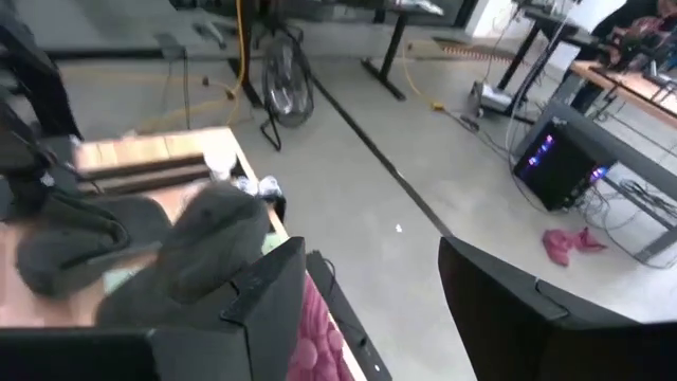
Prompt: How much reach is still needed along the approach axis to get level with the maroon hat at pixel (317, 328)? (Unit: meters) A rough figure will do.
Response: 0.12 meters.

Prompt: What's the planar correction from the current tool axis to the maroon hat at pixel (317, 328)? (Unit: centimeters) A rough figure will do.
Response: Move the gripper 3 centimeters left and 15 centimeters down.

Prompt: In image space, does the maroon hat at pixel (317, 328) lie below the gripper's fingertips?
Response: Yes.

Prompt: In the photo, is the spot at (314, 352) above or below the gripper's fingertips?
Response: The spot at (314, 352) appears below the gripper's fingertips in the photo.

